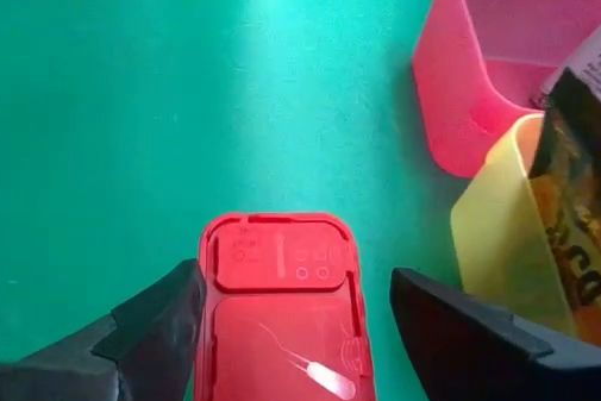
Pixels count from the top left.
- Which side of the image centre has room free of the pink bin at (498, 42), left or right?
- Left.
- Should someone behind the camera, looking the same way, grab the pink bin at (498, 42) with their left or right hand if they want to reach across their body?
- Left.
